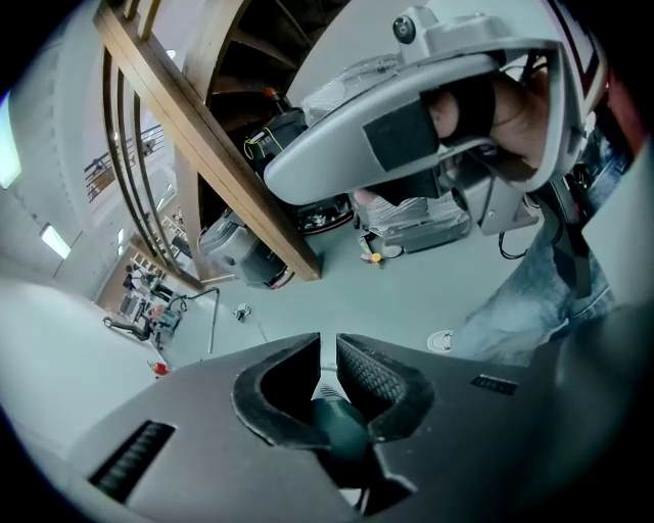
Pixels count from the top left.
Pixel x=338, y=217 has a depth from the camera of 1.69 meters.
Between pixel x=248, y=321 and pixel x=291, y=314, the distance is 0.57 meters.
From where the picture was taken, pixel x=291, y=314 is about 1.33 meters away.
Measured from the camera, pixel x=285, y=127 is 0.94 meters away.
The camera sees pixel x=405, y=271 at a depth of 1.13 meters.
